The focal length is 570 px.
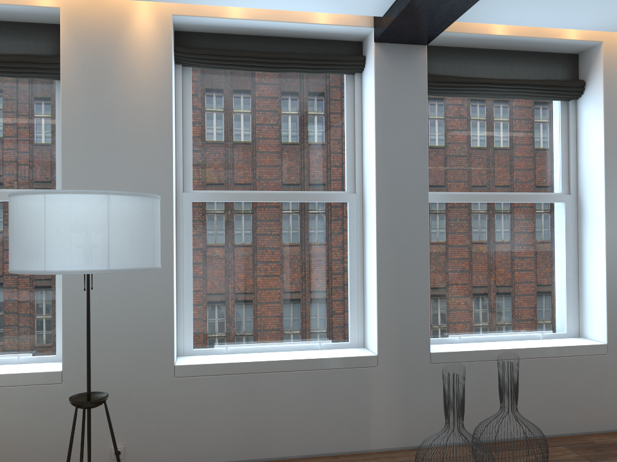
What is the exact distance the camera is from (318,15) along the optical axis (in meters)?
3.99

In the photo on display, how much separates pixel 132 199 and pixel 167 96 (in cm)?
138

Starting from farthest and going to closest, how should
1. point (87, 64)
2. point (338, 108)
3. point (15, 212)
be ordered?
1. point (338, 108)
2. point (87, 64)
3. point (15, 212)

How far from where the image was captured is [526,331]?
4565mm

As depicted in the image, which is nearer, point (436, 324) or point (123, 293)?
point (123, 293)

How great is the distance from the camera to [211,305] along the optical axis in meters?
4.16

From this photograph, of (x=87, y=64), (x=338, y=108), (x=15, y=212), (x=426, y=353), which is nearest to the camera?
(x=15, y=212)

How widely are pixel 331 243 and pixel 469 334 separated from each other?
1307 millimetres

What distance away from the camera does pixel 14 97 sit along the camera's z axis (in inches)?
156

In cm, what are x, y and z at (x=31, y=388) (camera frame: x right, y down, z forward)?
(-175, 99, 362)

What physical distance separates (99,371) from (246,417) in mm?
1004

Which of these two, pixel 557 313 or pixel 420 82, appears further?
pixel 557 313

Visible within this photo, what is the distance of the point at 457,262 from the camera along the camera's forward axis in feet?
14.8

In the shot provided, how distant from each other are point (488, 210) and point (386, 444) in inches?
77.5

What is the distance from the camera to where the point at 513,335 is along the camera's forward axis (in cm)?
459

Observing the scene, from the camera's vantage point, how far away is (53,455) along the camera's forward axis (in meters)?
3.64

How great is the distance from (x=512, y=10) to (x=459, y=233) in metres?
1.66

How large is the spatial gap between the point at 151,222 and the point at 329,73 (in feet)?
7.11

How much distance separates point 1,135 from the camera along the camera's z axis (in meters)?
3.95

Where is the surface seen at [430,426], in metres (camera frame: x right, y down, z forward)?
(0.88, 1.41, 4.10)

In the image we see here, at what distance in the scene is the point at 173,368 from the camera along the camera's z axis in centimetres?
378

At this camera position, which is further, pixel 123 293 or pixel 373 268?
pixel 373 268

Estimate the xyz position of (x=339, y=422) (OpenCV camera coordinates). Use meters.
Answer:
(0.22, 1.33, 3.98)
